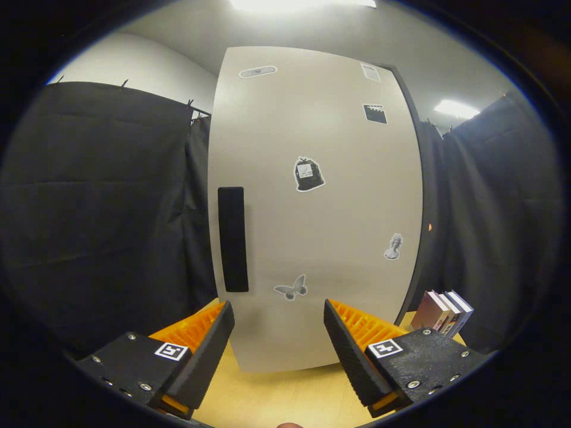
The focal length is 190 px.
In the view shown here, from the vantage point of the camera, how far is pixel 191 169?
1.05 meters

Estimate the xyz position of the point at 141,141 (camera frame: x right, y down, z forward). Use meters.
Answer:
(-0.750, -0.453, 0.752)

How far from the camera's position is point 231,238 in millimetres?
204

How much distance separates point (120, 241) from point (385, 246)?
98.9 centimetres

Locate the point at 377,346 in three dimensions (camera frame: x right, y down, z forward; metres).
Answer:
(0.046, 0.073, 0.066)

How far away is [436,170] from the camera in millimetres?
889

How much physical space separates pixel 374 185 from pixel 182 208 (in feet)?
3.51

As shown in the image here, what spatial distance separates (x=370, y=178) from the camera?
0.21 metres

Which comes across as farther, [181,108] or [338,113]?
[181,108]

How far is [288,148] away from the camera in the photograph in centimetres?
20.5

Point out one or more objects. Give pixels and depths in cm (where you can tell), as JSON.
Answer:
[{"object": "wooden table", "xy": [276, 395]}, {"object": "dark vertical handle", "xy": [232, 238], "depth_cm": 20.4}, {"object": "tall pale cabinet", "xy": [311, 208], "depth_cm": 21.0}]

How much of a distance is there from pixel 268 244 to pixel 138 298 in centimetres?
96.3

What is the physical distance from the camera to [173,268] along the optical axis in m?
0.92

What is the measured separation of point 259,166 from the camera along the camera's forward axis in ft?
0.68

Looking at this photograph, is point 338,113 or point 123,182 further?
point 123,182

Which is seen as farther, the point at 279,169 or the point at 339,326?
the point at 279,169

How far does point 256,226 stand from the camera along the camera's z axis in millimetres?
210

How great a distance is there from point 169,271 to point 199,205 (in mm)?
464
